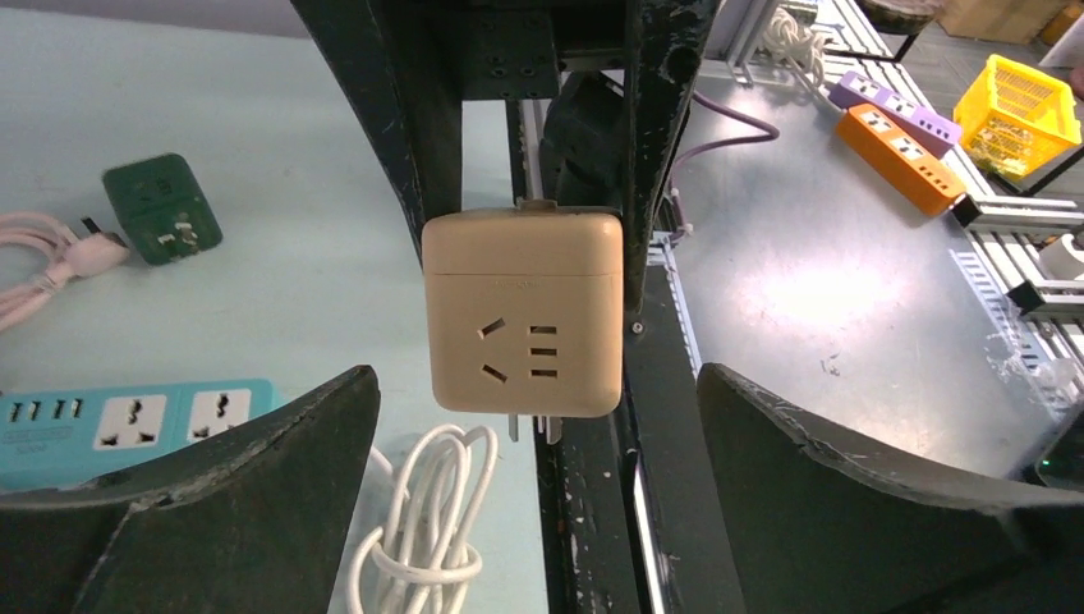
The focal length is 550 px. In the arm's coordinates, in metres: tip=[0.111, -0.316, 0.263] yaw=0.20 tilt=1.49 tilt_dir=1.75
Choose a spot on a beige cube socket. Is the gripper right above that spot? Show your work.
Beige cube socket: at (524, 310)
Going straight down, the gripper lands at: (533, 384)
Offset right in the picture ≈ -0.004 m
Offset up in the picture ≈ 0.015 m
Picture right, in the arm's axes = (cos(yaw), sin(yaw)) = (cos(0.20), sin(0.20)) = (0.980, 0.199)
Picture up, in the arm's axes = (-sin(yaw), cos(yaw)) = (-0.199, 0.980)
Move = offset right × picture right + offset up × picture up = -0.004 × (0.980, 0.199) + 0.015 × (-0.199, 0.980) = (-0.007, 0.014) m
Goal = tip + move = (0.111, -0.316) + (-0.007, 0.014) = (0.104, -0.302) m
Length of the move = √((-0.007)² + 0.014²) = 0.016 m
Lined up (within 0.02 m)? 0.016 < 0.02, so yes
